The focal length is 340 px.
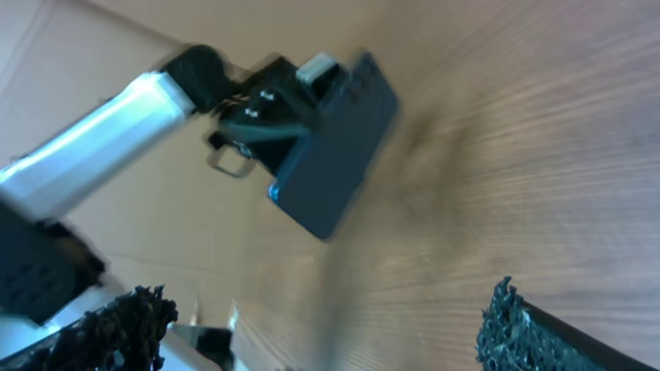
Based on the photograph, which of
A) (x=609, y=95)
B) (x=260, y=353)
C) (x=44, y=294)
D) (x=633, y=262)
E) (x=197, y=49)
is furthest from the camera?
(x=260, y=353)

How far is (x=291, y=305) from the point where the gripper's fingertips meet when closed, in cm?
57.3

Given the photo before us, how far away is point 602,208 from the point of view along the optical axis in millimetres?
233

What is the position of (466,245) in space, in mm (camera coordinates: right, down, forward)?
(135, 60, 323)

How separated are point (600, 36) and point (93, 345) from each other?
14.30 inches

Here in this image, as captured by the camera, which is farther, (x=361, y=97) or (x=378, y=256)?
(x=378, y=256)

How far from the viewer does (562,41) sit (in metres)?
0.291

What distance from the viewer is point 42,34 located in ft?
2.738

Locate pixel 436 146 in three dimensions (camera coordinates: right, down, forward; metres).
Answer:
(0.130, -0.044, 0.397)

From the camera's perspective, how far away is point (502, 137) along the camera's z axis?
0.320 metres

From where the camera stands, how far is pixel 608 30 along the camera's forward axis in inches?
10.23

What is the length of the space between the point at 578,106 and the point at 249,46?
0.839 meters

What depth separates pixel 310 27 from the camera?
2.637 feet

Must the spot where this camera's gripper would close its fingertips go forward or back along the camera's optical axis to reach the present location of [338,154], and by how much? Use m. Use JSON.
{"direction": "forward", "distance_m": 0.177}

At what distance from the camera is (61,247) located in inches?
11.85

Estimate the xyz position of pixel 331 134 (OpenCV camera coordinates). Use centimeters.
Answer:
(0.4, -3.9, 26.3)

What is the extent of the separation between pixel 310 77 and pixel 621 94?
250 millimetres

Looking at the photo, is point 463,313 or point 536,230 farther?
point 463,313

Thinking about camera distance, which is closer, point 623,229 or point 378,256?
point 623,229

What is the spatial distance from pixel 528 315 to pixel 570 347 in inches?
0.51

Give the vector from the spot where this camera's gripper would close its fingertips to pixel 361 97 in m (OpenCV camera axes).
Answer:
(0.029, -0.107, 0.185)

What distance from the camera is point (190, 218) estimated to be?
96.0 centimetres

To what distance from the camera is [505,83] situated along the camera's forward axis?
0.332m

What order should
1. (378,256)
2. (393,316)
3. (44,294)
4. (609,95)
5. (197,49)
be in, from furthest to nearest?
(378,256) > (393,316) > (197,49) > (44,294) > (609,95)

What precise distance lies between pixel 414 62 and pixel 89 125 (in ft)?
1.349

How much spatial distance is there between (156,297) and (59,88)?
1020 mm

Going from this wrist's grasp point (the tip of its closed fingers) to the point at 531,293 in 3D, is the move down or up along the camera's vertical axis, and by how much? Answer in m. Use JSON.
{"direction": "down", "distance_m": 0.050}
